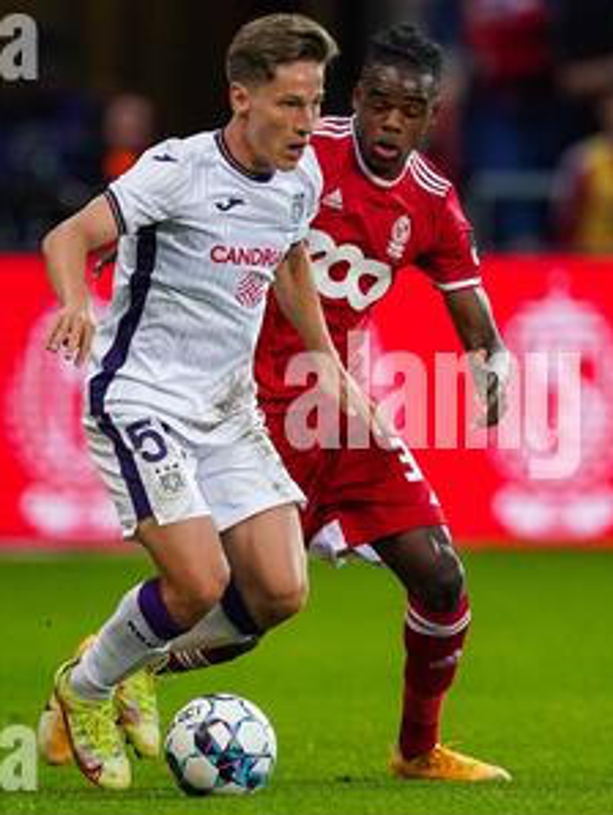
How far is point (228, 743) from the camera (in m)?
15.547
